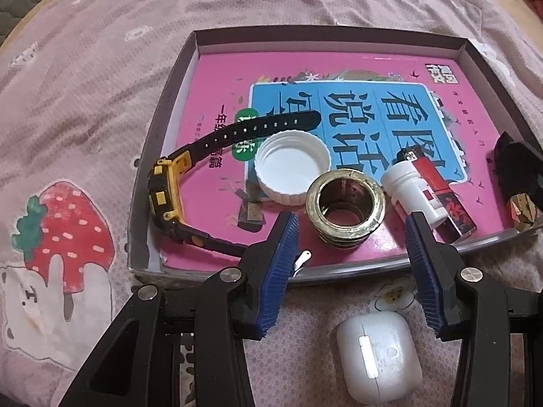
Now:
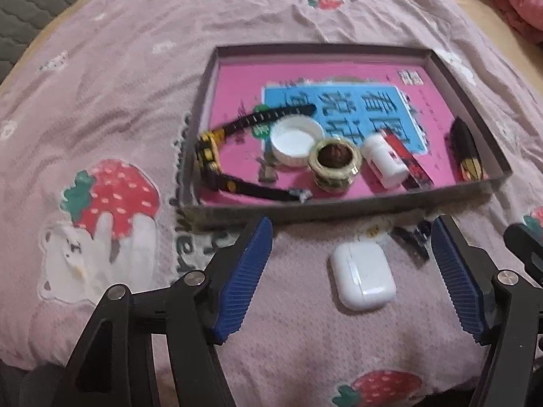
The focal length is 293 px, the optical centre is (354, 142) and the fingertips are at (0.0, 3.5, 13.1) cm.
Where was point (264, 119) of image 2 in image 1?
[248, 133]
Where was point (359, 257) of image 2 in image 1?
[374, 331]
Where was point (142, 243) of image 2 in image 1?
[95, 303]
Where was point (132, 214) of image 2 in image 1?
[83, 261]
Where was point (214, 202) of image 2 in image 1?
[179, 258]
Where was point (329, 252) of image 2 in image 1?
[334, 326]
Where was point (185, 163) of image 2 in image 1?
[135, 205]
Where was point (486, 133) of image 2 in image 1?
[539, 154]
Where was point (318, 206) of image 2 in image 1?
[322, 273]
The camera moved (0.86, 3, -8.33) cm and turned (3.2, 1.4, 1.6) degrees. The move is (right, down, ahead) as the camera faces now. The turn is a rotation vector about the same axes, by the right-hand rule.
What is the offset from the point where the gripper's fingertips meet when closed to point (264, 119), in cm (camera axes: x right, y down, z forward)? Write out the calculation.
In image 1: (248, 133)
Lens distortion: small
Without the rotation = (248, 133) rotated by (-3.2, -1.4, -1.6) degrees = (240, 152)
Disparity in y = 152 - 119 = 33 px
Pixels from centre = 152 - 142 = 10 px
Depth = (focal length · move down - pixels from centre · move ahead) / disparity = (293 · 3 - 10 · (-8.33)) / 33 = (879 - (-83.3)) / 33 = 962.3 / 33 = 29.2 cm
Right of the camera ≈ -9.2 cm
Down from the camera ≈ -2.4 cm
From the fingertips = (right, down, depth) - fingertips = (-9.2, -2.4, 29.2) - (0.0, 3.5, 13.1) = (-9.2, -5.9, 16.1) cm
If I closed now, would that point be between the fingertips? no
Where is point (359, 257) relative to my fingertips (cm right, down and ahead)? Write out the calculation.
In image 1: (374, 331)
Lens distortion: too large to triangulate
Depth ≈ 21.7 cm
Right of the camera ≈ 0.4 cm
Down from the camera ≈ 8.9 cm
From the fingertips = (right, down, depth) - fingertips = (0.4, 8.9, 21.7) - (0.0, 3.5, 13.1) = (0.4, 5.4, 8.6) cm
If I closed now, would that point be between the fingertips? no
